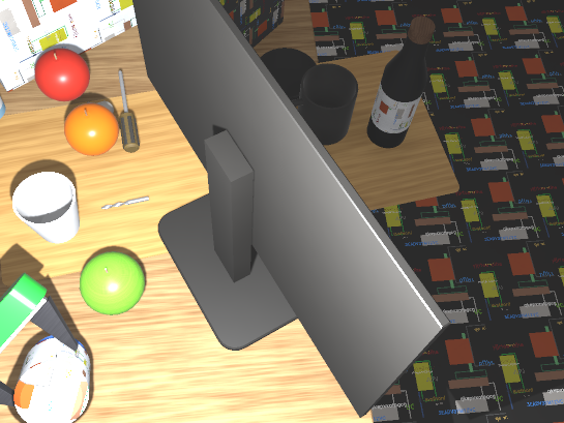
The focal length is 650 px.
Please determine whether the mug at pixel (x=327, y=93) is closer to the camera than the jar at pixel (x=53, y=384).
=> nope
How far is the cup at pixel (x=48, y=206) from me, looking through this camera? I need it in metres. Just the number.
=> 0.902
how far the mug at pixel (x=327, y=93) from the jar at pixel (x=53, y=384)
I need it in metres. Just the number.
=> 0.591
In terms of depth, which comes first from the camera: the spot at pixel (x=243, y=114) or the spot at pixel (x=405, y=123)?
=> spot at pixel (x=243, y=114)
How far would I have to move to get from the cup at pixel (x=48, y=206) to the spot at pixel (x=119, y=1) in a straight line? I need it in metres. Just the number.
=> 0.344
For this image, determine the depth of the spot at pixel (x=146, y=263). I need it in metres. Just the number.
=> 0.888
